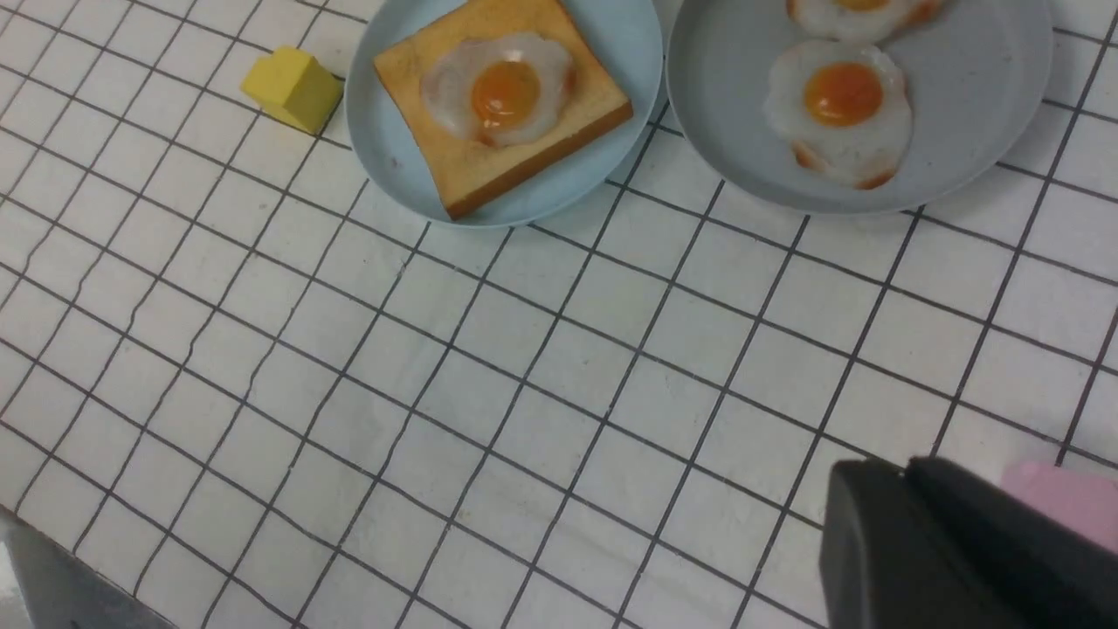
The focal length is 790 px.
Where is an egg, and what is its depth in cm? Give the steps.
Position in the image: (836, 103)
Edges: (766, 98), (911, 126)
Apparent span = √((911 - 766)² + (126 - 98)²) = 148 px
Actual span ≈ 7.4 cm
Depth = focal length · actual span / apparent span = 790 · 7.4 / 148 = 39.5 cm
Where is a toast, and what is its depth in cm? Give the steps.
Position in the image: (479, 171)
Edges: (415, 138), (584, 39)
Apparent span = √((584 - 415)² + (138 - 39)²) = 196 px
Actual span ≈ 11.0 cm
Depth = focal length · actual span / apparent span = 790 · 11.0 / 196 = 44.3 cm
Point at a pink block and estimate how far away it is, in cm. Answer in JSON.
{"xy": [1073, 496], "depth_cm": 31.4}
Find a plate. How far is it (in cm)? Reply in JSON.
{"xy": [541, 190], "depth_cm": 44.5}
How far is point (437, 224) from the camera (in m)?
0.436
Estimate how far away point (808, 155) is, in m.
0.410
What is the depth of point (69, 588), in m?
0.456
